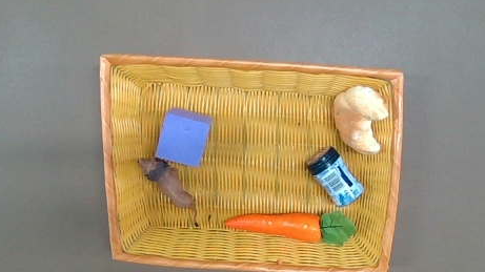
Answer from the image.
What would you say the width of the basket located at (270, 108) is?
Somewhere near 39.3 cm.
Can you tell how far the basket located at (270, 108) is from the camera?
Looks like 58.6 cm.
